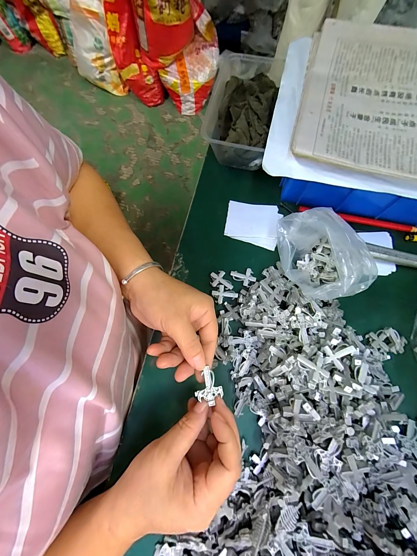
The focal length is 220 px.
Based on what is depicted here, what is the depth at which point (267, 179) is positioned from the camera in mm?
333

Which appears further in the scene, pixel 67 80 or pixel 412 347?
pixel 67 80

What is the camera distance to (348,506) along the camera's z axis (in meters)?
0.217

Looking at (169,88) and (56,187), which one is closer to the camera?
(56,187)

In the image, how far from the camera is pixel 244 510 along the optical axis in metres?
0.225

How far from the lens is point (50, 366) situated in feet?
0.506

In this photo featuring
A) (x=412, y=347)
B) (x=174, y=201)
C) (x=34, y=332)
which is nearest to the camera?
(x=34, y=332)

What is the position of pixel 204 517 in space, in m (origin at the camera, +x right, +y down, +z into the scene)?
(-0.003, 0.173, 0.161)

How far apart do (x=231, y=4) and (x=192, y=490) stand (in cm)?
194.3

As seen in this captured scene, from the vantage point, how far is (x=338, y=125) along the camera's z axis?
9.38 inches

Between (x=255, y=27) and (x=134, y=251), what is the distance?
1.676m

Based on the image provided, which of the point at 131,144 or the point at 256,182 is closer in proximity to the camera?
the point at 256,182

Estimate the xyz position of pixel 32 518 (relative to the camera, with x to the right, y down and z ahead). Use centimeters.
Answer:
(-11.7, 16.0, 14.8)

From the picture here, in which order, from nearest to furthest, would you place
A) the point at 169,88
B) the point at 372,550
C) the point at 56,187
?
1. the point at 56,187
2. the point at 372,550
3. the point at 169,88

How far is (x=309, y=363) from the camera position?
0.708 feet

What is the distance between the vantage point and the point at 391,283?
299mm

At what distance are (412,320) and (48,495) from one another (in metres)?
0.410

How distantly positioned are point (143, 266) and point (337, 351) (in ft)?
0.700

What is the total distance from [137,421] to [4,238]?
0.237 meters

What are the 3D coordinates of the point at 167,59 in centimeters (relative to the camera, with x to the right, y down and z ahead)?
(-22.6, -121.2, 122.7)

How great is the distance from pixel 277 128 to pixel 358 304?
0.241 m

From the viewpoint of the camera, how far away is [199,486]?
16.8 centimetres

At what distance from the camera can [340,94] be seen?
0.823 ft
